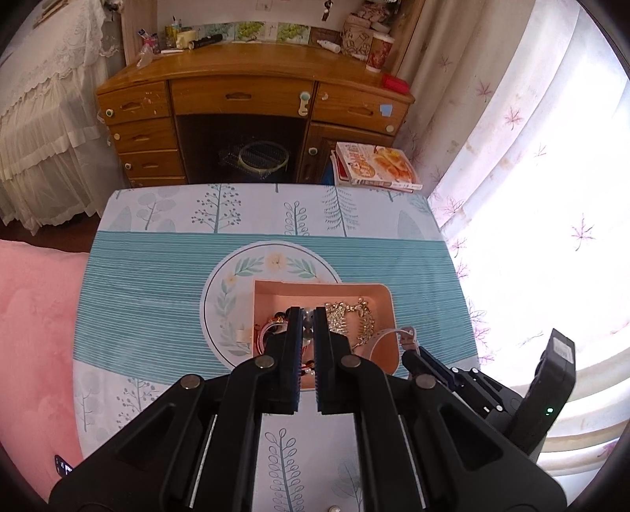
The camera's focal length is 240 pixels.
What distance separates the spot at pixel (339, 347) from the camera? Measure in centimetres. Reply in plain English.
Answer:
Along the camera's viewing axis, the spot at pixel (339, 347) is 9 centimetres out.
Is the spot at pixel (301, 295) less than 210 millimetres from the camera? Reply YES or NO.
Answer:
NO
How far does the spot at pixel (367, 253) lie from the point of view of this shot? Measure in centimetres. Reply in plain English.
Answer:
Along the camera's viewing axis, the spot at pixel (367, 253) is 38 centimetres out.
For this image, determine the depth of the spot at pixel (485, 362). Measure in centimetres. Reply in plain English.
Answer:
In this image, the depth of the spot at pixel (485, 362) is roughly 40 centimetres.
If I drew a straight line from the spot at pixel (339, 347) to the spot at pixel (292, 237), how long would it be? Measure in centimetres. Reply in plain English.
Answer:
The segment joining the spot at pixel (339, 347) and the spot at pixel (292, 237) has a length of 29 centimetres.
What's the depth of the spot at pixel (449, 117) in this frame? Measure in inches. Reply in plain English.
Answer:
In camera coordinates, the spot at pixel (449, 117) has a depth of 23 inches.
